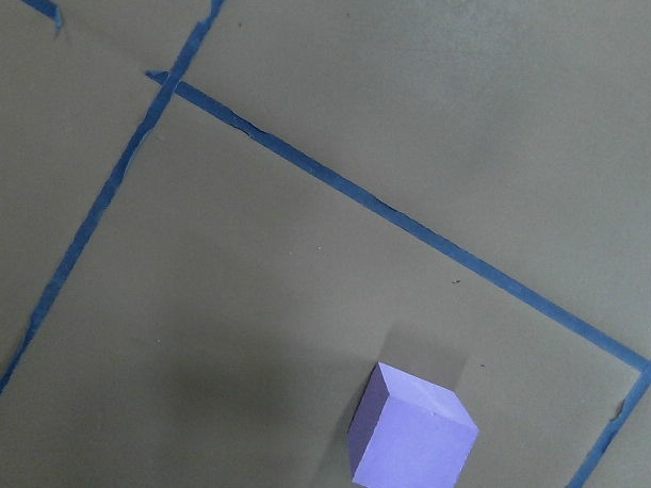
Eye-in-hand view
distance from the point at (77, 468) to the point at (67, 296) (centimetres): 12.7
the point at (77, 468) depth (centimetres): 35.8
the point at (233, 123) camera range (centimetres): 33.7
more remote of the point at (407, 442) and the point at (449, 343): point at (449, 343)
distance from camera to the point at (67, 296) (centimetres): 34.6
